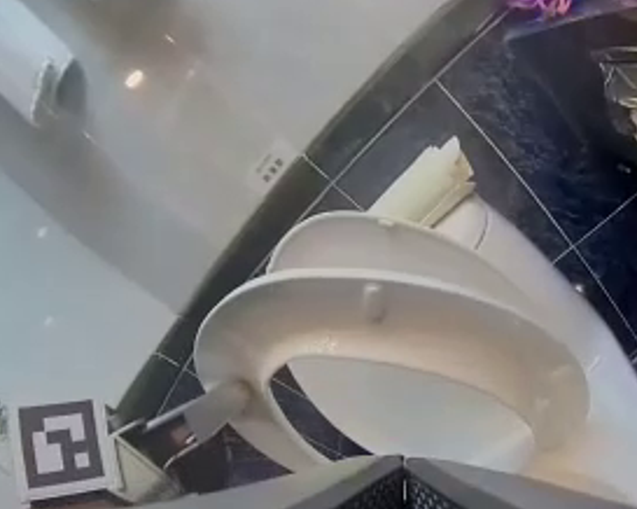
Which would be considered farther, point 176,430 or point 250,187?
point 250,187

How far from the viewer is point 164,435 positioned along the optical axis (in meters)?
0.249

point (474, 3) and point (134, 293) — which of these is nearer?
point (474, 3)

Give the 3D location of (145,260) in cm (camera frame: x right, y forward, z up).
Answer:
(-35.9, 72.9, -0.9)

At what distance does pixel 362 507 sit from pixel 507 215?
1.923ft

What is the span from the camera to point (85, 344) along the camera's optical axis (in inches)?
23.80

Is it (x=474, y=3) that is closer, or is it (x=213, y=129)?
(x=474, y=3)

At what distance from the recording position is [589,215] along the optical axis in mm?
518

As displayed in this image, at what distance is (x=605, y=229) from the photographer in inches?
20.48

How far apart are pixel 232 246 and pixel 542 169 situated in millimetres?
572

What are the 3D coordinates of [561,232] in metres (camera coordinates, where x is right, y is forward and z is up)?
(0.438, 0.544, 0.047)

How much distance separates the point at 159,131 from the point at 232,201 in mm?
174

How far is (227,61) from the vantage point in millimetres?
526

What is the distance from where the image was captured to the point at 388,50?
0.478m

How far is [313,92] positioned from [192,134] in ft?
0.709

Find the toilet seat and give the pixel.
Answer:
(386,293)

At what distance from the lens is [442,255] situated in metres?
0.379

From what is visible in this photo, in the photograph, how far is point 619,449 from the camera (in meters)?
0.291
